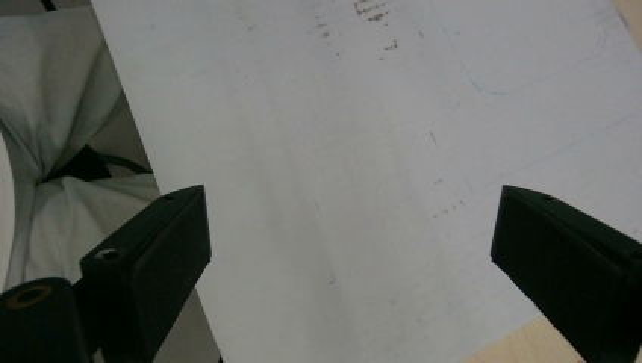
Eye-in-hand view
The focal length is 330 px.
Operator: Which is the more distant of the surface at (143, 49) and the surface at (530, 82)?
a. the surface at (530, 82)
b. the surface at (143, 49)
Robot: a. the surface at (530, 82)
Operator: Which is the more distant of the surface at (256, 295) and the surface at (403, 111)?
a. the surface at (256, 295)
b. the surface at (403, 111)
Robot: b. the surface at (403, 111)
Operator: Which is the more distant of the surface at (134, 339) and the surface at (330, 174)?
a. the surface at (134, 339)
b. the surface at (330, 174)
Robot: b. the surface at (330, 174)
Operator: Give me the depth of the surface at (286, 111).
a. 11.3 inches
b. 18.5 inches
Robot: a. 11.3 inches
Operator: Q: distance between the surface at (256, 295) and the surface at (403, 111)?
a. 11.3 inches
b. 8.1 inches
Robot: b. 8.1 inches
